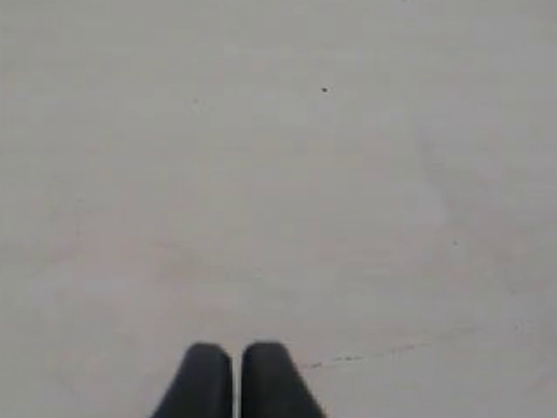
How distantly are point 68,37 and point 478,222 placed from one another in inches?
11.89

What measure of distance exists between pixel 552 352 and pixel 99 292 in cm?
19.1

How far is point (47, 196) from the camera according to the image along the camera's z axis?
0.423 metres

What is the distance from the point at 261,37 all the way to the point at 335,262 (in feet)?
0.776

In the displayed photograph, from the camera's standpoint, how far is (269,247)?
1.315ft

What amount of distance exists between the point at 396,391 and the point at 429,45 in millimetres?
307

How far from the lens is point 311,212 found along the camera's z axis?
16.71 inches

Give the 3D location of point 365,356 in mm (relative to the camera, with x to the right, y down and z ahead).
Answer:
(35, 59, 350)

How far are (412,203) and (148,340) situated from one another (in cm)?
15.7

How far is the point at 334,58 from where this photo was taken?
0.559m

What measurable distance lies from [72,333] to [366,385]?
0.396 ft

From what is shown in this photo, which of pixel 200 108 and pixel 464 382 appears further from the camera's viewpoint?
pixel 200 108

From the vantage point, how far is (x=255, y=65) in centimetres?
54.7

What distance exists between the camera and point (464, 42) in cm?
58.6

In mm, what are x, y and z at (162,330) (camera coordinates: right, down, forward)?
(-48, 50, 355)

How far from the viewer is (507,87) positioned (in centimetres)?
53.6

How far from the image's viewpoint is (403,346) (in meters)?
0.355

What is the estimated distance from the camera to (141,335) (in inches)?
13.84

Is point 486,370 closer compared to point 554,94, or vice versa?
point 486,370

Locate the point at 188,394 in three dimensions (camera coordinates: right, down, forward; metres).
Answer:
(-0.011, 0.022, 0.100)
